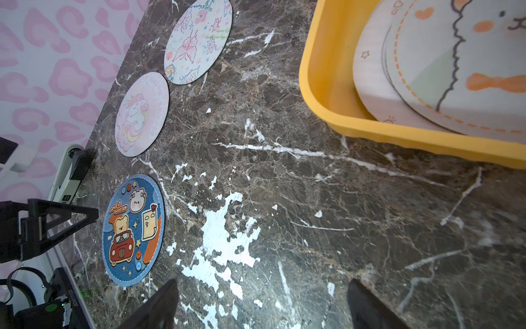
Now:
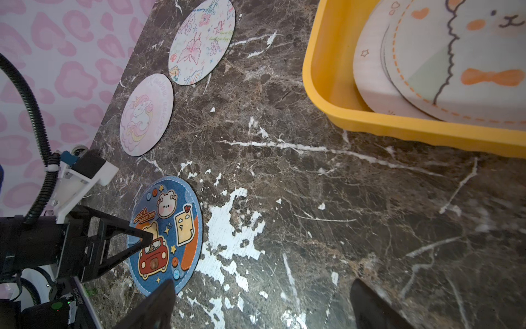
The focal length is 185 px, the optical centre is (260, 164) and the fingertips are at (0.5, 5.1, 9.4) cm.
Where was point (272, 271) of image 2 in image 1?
[267, 279]
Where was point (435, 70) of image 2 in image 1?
[439, 74]
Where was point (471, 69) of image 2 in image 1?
[477, 74]
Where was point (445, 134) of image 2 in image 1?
[447, 146]
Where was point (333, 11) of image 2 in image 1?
[332, 10]
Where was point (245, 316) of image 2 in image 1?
[239, 324]
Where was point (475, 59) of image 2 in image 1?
[482, 63]
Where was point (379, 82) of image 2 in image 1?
[380, 85]
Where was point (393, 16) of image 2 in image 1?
[396, 15]
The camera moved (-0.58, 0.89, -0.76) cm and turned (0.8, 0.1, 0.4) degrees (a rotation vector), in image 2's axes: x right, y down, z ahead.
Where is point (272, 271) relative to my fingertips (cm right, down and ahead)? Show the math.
Same point in image 1: (267, 279)
Lens distortion: small
Corrected for the turn = (267, 279) rotated by (-0.8, -0.1, -0.4) degrees = (268, 283)
Shift in y = 283 - 271 = 12 px
Pixels from centre = 283 - 164 = 119 px
Depth = (focal length · move down - pixels from centre · move ahead) / shift = (185 · 0.89 - 119 · (-0.76)) / 12 = (164.65 - (-90.44)) / 12 = 255.09 / 12 = 21.3 cm
Right of the camera ≈ 1.4 cm
Down from the camera ≈ 11.5 cm
Offset = (right, down, depth) - fingertips = (1.4, 11.5, 21.3) - (0.5, 5.1, 9.4) = (0.9, 6.4, 11.9) cm
Between the fingers? no
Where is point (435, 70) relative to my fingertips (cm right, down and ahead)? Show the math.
Same point in image 1: (439, 74)
Lens distortion: small
Corrected for the turn = (439, 74) rotated by (-0.8, -0.1, -0.4) degrees = (437, 76)
Shift in y = 76 - 70 = 6 px, too small to triangulate
Depth ≈ 16.9 cm
Right of the camera ≈ 16.1 cm
Down from the camera ≈ -8.0 cm
Offset = (right, down, depth) - fingertips = (16.1, -8.0, 16.9) - (0.5, 5.1, 9.4) = (15.6, -13.1, 7.5) cm
Between the fingers? no
